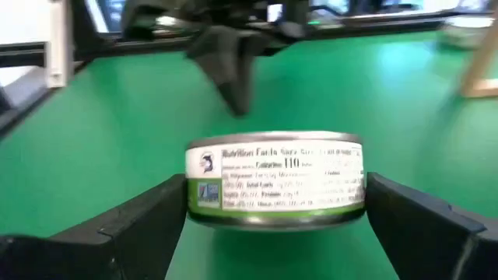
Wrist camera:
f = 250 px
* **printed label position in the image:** (277, 180)
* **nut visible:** no
